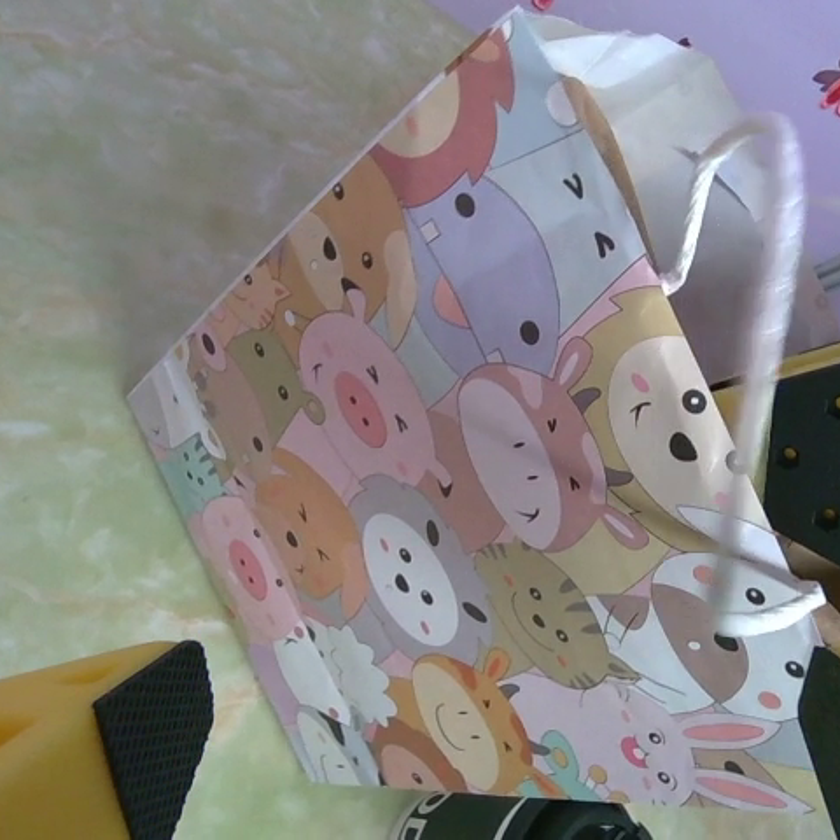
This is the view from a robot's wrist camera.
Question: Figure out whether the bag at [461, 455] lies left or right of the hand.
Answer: Easy: left.

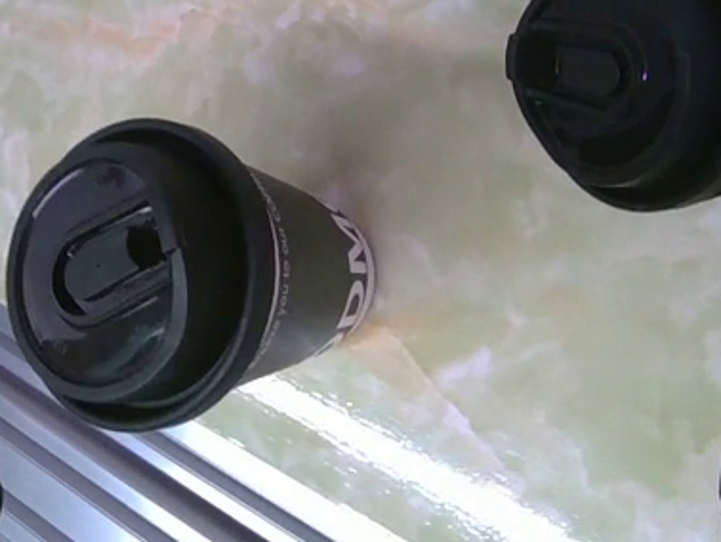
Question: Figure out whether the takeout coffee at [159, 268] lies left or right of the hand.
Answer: Easy: left.

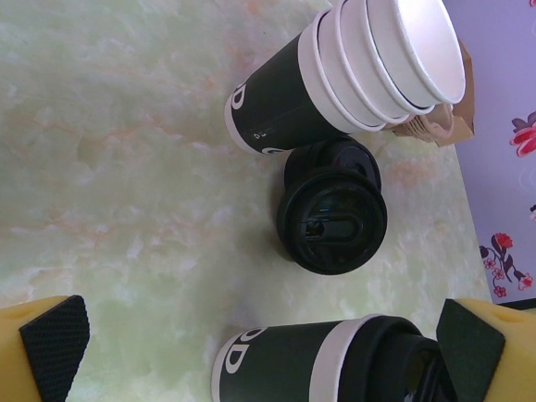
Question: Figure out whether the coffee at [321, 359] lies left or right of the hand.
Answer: Easy: right.

